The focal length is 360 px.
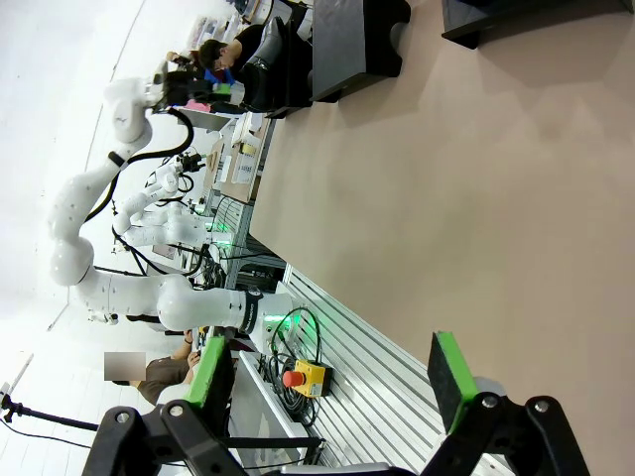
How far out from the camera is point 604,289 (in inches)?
8.13

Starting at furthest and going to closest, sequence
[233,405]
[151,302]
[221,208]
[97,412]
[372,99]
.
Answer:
[97,412] > [221,208] > [233,405] > [151,302] > [372,99]

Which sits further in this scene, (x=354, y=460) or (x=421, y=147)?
(x=354, y=460)

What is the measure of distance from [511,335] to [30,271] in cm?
583.4

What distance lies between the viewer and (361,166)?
1.918ft

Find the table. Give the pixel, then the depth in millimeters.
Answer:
(446,198), 391 millimeters

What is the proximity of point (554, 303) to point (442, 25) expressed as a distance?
421mm

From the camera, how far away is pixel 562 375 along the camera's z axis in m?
0.22

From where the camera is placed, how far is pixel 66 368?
3.26m

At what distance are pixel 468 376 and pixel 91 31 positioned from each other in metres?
6.40

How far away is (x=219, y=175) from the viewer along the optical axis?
3.07 meters

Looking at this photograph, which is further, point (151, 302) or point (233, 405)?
point (233, 405)

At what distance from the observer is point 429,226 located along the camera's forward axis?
16.24 inches

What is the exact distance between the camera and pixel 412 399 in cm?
55.4

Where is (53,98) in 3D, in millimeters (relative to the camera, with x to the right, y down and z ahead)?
(-3980, -2192, 4018)

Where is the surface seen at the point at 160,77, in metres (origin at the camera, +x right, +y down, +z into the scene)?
(-0.390, -0.412, 0.762)

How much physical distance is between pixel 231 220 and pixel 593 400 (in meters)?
2.17

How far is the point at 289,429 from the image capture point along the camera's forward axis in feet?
2.67
